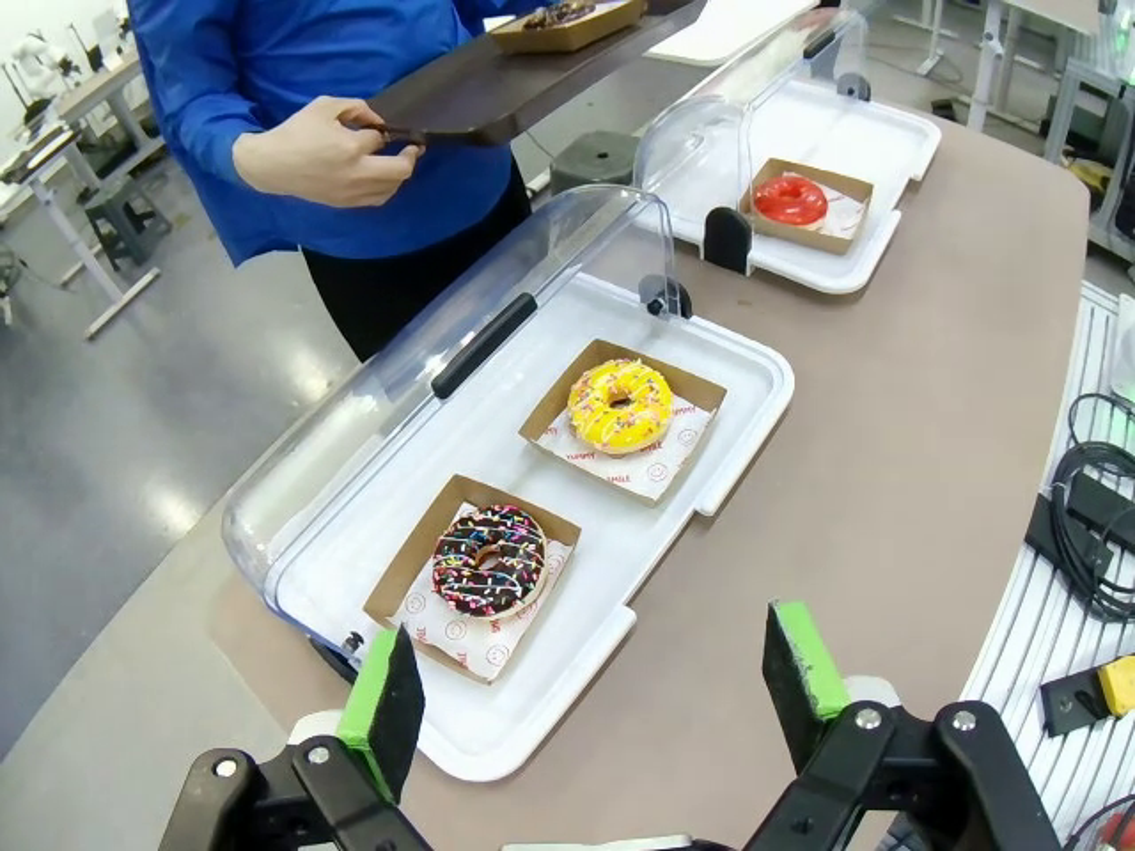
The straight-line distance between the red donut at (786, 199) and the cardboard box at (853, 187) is 10.7 centimetres.
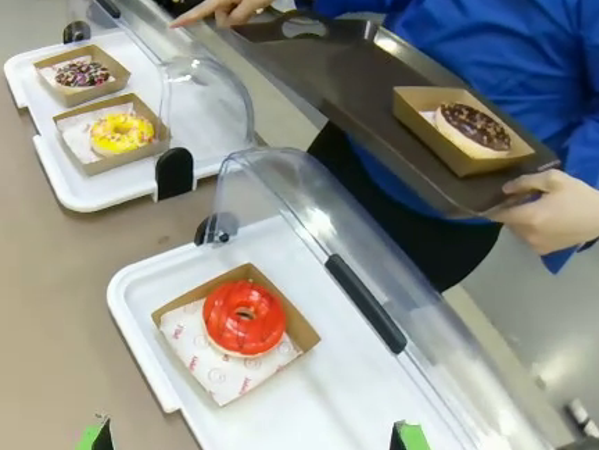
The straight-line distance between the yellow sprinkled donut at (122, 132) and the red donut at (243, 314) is 35.2 centimetres.
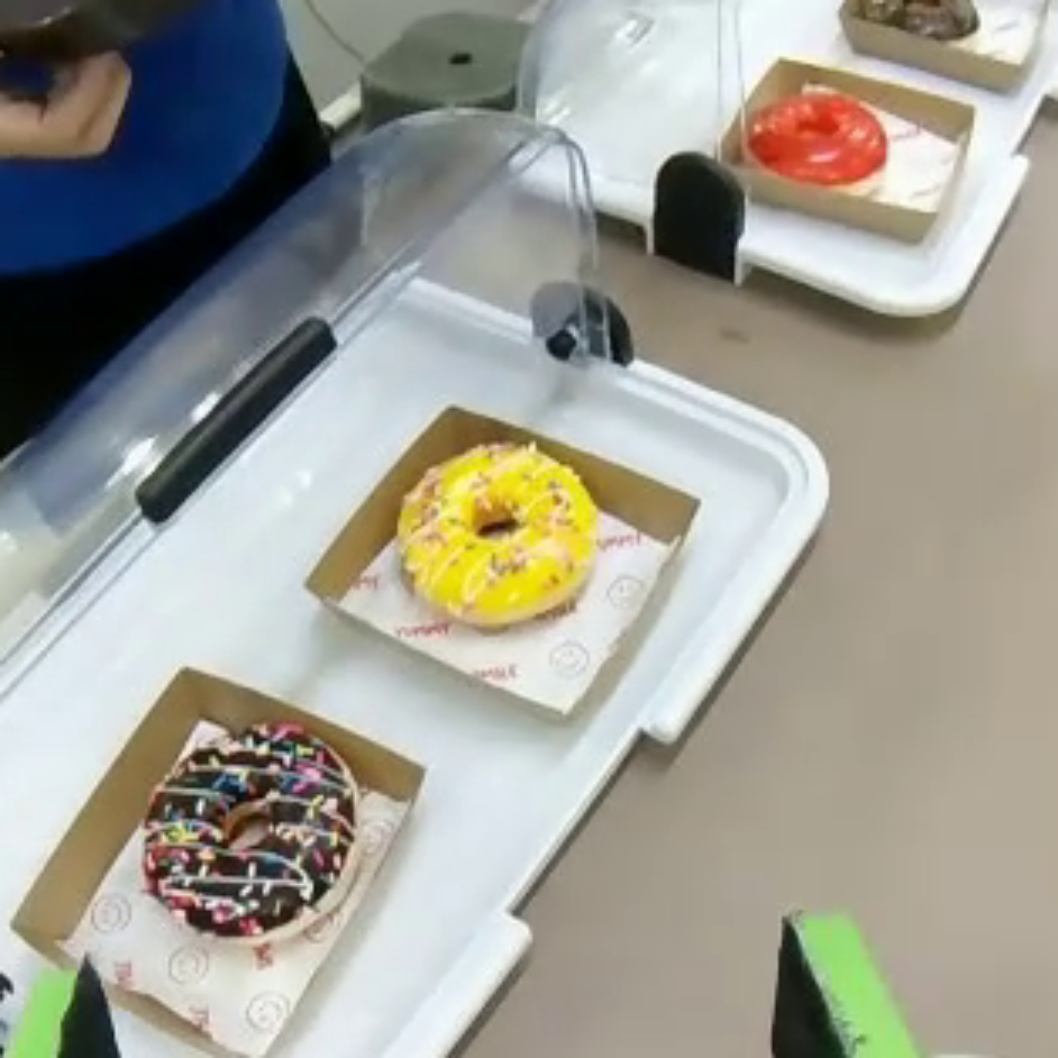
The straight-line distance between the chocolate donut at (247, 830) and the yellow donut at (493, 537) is 18.8 centimetres.
